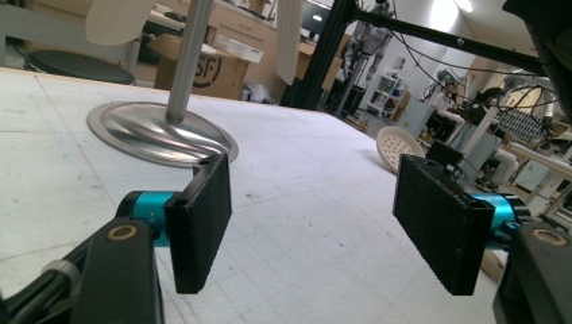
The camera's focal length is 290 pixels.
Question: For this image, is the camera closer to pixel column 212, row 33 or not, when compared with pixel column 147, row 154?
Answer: Nope

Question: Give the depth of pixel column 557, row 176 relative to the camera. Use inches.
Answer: In camera coordinates, pixel column 557, row 176 has a depth of 87 inches.

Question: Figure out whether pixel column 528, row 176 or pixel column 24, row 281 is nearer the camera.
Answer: Of pixel column 24, row 281 and pixel column 528, row 176, the shallower in depth is pixel column 24, row 281.

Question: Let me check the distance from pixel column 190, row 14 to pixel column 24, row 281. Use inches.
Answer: The estimated distance from pixel column 24, row 281 to pixel column 190, row 14 is 10 inches.

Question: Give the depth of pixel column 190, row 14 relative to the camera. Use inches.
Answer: The range from the camera to pixel column 190, row 14 is 11 inches.

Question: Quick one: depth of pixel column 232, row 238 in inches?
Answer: Pixel column 232, row 238 is at a depth of 8 inches.

